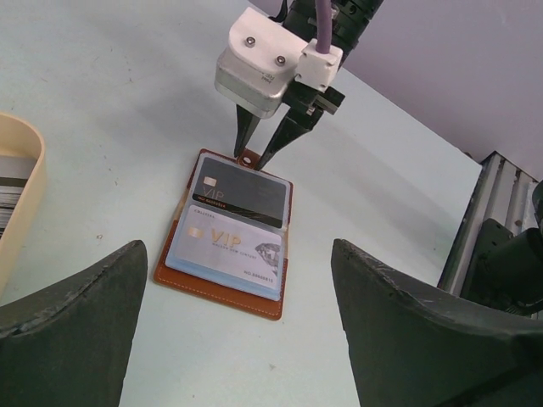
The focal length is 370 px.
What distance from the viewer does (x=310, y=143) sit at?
0.461 meters

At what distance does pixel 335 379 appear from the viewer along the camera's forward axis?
27.6 cm

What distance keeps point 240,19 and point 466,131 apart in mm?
581

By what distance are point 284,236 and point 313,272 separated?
1.64 inches

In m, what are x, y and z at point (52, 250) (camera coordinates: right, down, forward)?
(-0.158, 0.034, 0.250)

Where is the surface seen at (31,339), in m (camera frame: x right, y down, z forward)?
(-0.045, 0.026, 0.065)

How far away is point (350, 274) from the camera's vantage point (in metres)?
0.126

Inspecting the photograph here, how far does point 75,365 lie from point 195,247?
20.6 centimetres

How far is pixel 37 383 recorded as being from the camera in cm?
6.7

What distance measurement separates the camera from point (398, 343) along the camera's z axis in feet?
0.292

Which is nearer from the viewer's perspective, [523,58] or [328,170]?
[328,170]

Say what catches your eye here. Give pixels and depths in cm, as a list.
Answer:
- black VIP card (242, 193): 33.9 cm
- metal rail (488, 212): 51.8 cm
- holder (221, 290): 27.9 cm
- pale blue-white VIP card (229, 246): 30.1 cm

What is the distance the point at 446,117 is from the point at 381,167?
0.267 m

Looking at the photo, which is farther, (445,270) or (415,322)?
(445,270)

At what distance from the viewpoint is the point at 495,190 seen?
566 millimetres

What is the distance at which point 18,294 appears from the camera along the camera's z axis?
224 mm

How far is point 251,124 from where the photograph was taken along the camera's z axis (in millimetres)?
324

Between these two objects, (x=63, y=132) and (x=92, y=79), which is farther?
(x=92, y=79)
